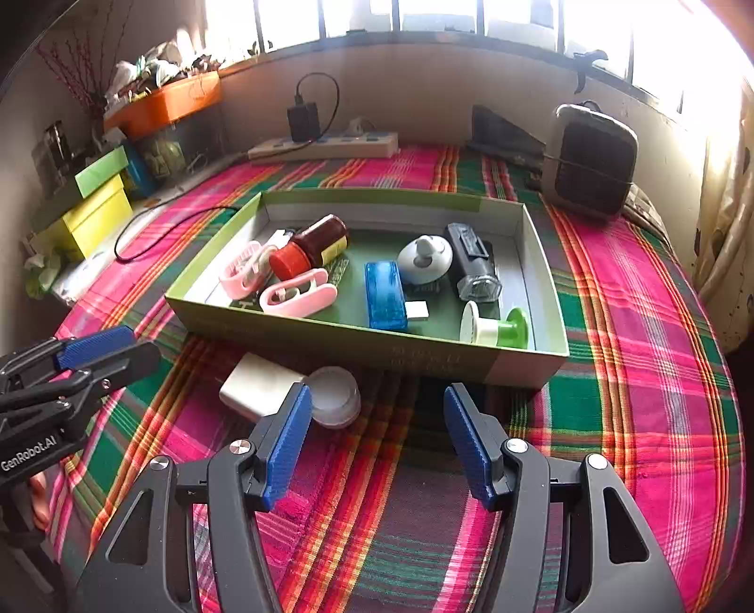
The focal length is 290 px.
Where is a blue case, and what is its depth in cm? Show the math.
Pixel: (385, 295)
Edges: (366, 298), (404, 295)
Apparent size = sqrt((404 - 366)**2 + (298 - 295)**2) = 38 px
True size ~ 2.2 cm
Depth = focal length * true size / apparent size = 290 * 2.2 / 38 = 16.8 cm
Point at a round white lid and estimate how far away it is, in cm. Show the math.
Pixel: (335, 395)
Edges: (326, 366), (342, 428)
Apparent size = sqrt((342 - 326)**2 + (428 - 366)**2) = 64 px
True size ~ 3.1 cm
Depth = focal length * true size / apparent size = 290 * 3.1 / 64 = 14.0 cm
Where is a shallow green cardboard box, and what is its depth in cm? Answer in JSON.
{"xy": [372, 346], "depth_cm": 13.9}
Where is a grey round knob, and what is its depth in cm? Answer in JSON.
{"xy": [424, 259], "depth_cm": 18.4}
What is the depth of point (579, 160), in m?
0.226
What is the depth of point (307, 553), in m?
0.095
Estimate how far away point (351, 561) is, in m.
0.093
